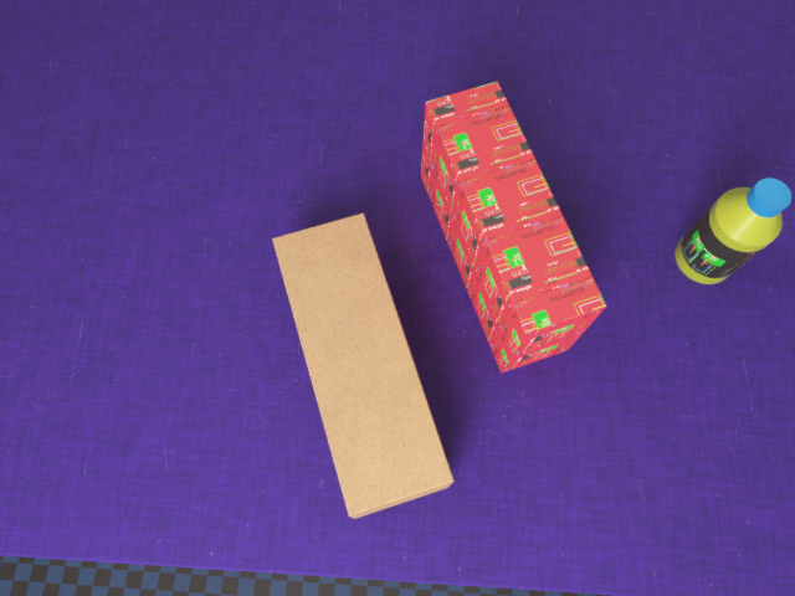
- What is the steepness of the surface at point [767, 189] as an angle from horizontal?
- 0°.
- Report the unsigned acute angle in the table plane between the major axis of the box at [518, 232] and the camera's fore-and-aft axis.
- 19°.
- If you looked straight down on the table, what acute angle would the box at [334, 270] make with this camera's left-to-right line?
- 72°.
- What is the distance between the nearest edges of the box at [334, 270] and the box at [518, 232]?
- 78 millimetres.
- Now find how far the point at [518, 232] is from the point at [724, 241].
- 196 millimetres.
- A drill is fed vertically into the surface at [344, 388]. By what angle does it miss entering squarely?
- 0°.
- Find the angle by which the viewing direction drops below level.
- 69°.
